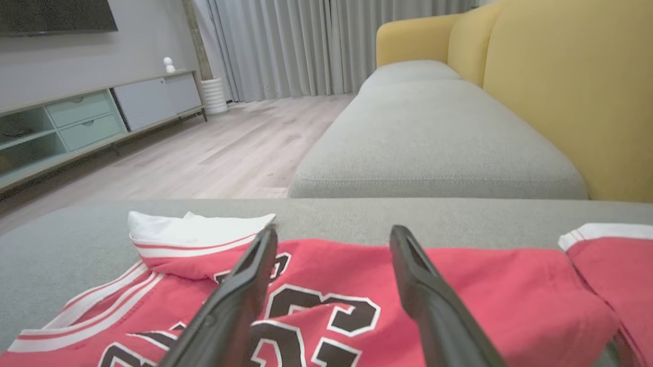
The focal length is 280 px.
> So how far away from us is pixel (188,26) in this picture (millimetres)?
2995 mm
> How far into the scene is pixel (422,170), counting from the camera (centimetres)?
52.9 cm
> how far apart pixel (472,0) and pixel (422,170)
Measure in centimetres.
319.6 cm
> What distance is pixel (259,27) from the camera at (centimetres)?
347.7 cm
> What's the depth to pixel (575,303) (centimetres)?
15.7 cm
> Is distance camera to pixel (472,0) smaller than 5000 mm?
yes
